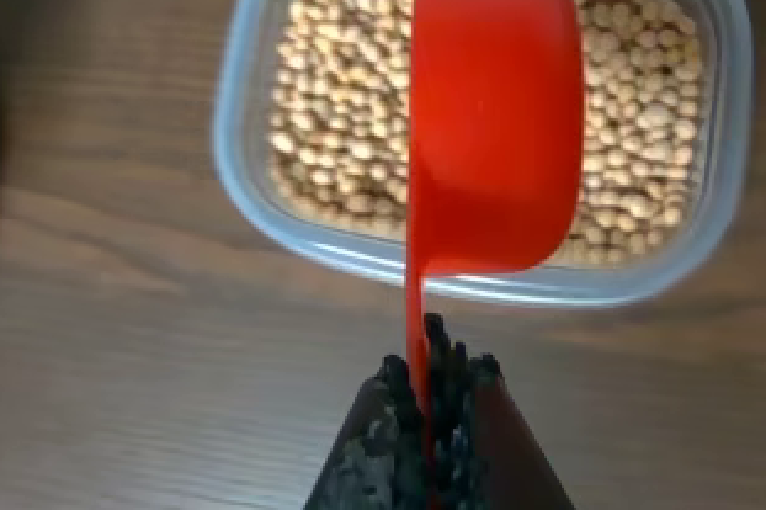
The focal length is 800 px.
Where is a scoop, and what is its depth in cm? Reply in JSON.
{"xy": [496, 30], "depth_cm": 12.7}
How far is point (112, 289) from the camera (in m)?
0.331
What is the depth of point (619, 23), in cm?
25.6
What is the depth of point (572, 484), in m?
0.284
